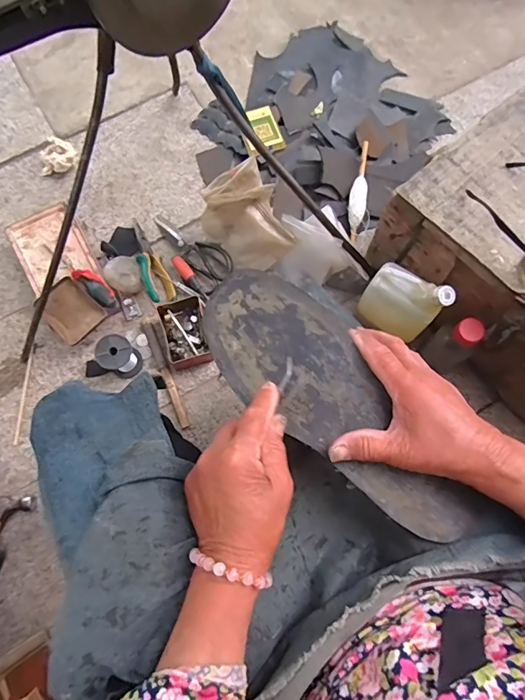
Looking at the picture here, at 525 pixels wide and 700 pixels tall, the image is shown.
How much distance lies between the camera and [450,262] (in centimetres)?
62.7

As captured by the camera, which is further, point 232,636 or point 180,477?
point 180,477

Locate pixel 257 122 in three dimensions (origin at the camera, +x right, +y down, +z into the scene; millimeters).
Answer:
(-11, -476, 892)

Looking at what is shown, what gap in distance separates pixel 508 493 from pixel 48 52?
3.883ft

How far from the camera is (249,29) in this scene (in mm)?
971

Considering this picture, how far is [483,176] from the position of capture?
630 millimetres

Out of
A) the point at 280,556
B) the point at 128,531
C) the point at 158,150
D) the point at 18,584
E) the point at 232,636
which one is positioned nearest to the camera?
the point at 232,636

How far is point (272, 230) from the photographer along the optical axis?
769 mm

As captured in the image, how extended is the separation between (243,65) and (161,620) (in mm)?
1041

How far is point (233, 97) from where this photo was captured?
57.4 centimetres

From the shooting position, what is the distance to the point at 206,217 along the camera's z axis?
785 millimetres

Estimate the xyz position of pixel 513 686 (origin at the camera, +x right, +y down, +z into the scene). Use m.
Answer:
(0.126, 0.169, 0.214)

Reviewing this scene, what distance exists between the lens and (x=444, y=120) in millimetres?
927

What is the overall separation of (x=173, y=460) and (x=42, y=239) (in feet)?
2.069

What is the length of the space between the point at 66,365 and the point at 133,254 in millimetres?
241

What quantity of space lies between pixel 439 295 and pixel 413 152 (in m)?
0.444

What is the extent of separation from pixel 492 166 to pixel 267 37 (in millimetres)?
640

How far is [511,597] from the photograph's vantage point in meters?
0.277

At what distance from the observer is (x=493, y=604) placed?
0.271m

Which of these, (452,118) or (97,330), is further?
(452,118)

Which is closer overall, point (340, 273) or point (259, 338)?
point (259, 338)

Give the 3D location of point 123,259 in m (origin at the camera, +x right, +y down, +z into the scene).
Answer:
(-0.261, -0.171, 0.803)

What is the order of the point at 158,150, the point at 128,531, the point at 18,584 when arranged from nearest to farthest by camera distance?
1. the point at 128,531
2. the point at 18,584
3. the point at 158,150
